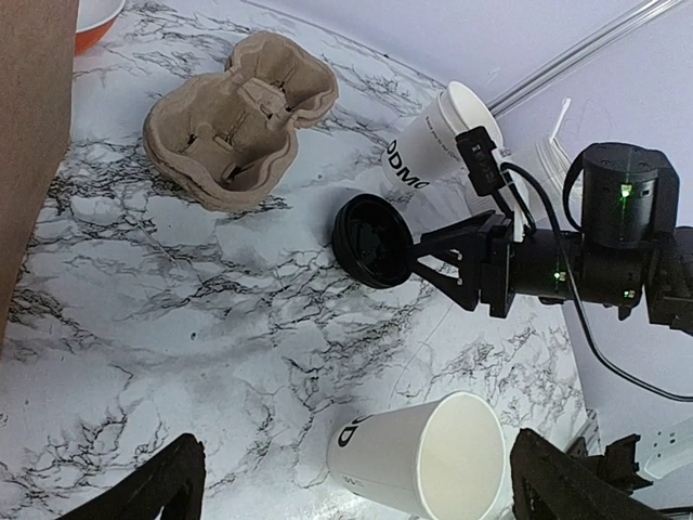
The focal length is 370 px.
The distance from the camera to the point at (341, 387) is 288mm.
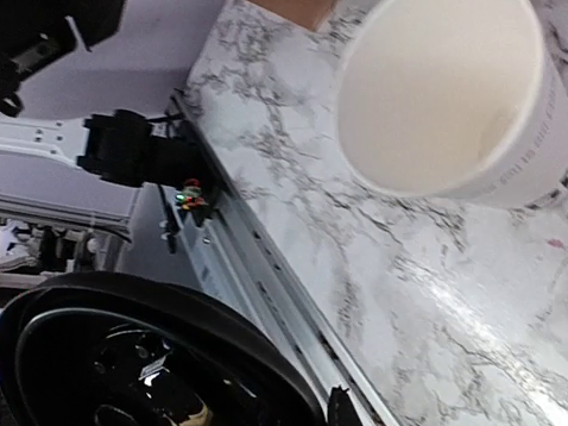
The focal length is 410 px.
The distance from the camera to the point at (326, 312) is 303mm.
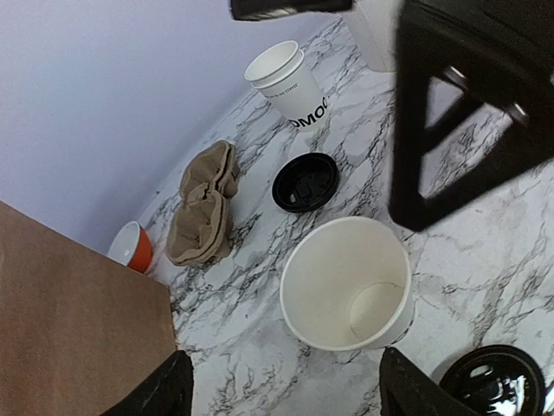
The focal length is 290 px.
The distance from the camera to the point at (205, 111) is 641mm.
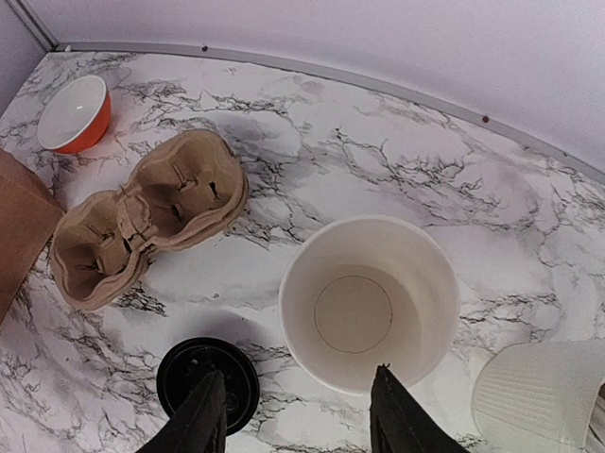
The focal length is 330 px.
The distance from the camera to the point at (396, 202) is 314mm.
